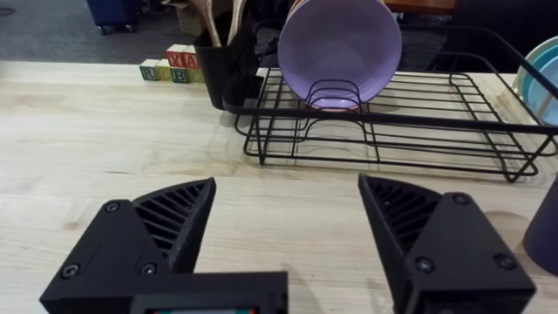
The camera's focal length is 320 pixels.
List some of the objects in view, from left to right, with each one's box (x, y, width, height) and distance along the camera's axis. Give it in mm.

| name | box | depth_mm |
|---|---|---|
| wooden letter block | [140, 59, 20, 22] | 597 |
| wooden letter block | [155, 59, 17, 22] | 589 |
| wooden letter block | [167, 44, 20, 24] | 570 |
| wooden letter block | [170, 67, 19, 17] | 593 |
| wooden letter block | [183, 45, 17, 24] | 572 |
| wooden letter block | [187, 68, 18, 16] | 590 |
| black utensil holder | [194, 12, 65, 98] | 418 |
| black wire dish rack | [223, 26, 335, 156] | 330 |
| purple bowl | [278, 0, 124, 108] | 485 |

